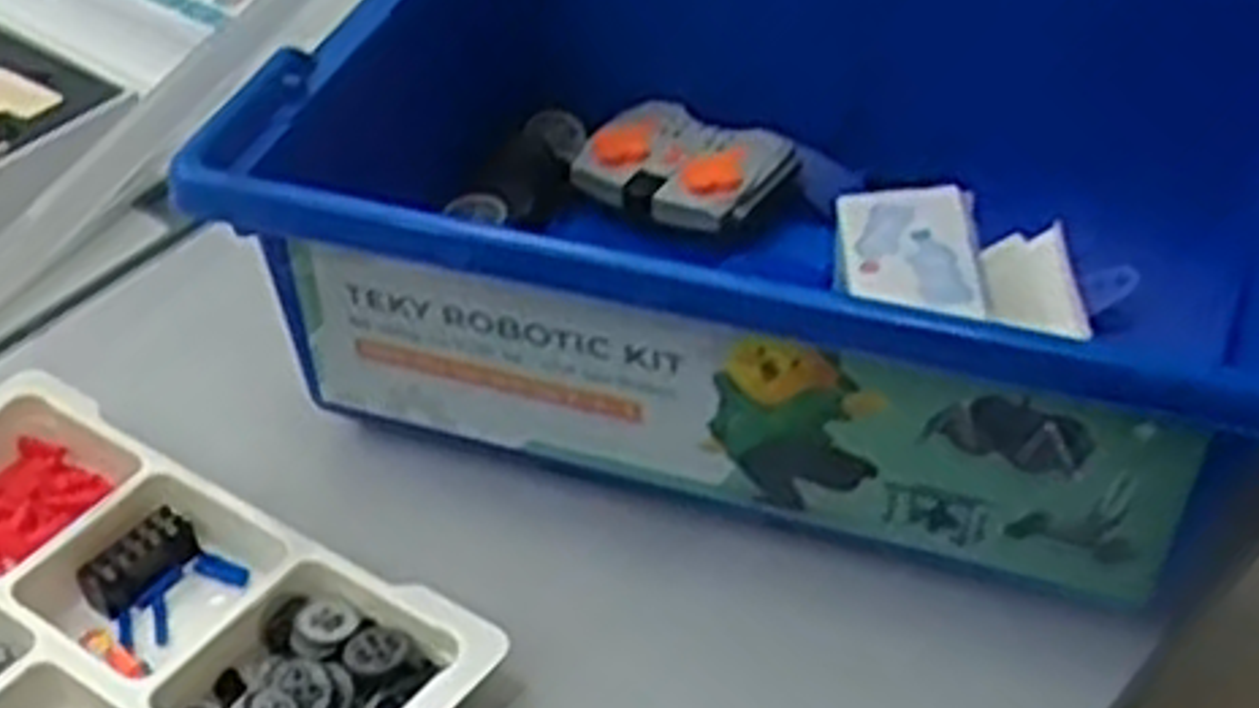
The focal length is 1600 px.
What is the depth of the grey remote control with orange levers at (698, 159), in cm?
75.0
